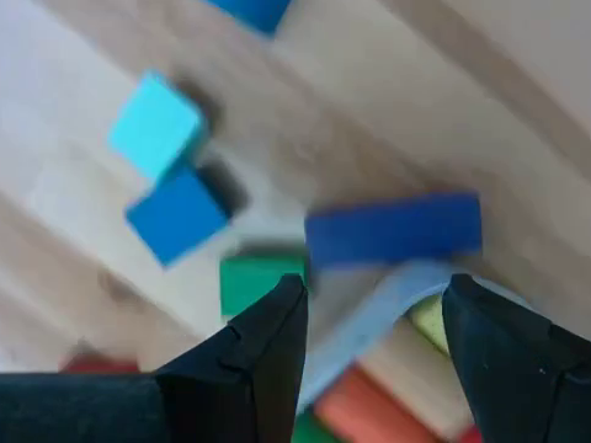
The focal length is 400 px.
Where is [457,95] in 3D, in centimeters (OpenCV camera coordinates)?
(6.8, -5.3, 16.0)

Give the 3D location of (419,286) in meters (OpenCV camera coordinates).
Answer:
(0.050, 0.026, 0.157)

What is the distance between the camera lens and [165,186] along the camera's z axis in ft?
0.567

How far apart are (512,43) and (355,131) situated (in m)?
0.072

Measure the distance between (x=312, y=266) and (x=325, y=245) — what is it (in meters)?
0.019

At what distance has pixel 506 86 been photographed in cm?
15.6

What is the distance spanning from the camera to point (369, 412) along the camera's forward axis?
0.582 ft

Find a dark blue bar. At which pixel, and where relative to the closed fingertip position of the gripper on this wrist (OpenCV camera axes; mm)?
(394,230), offset (20, -16, 57)

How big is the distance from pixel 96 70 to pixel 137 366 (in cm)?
14.8

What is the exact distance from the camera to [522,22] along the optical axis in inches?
5.88

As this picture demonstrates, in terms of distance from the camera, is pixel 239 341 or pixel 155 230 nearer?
pixel 239 341

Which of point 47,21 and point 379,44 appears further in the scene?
point 47,21

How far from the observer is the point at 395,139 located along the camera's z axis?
0.556 feet

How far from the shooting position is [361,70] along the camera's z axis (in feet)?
0.542

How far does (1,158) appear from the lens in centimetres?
20.3

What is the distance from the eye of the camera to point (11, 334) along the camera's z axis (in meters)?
0.228

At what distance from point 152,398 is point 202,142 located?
155 millimetres

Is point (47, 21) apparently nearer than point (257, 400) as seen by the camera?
No
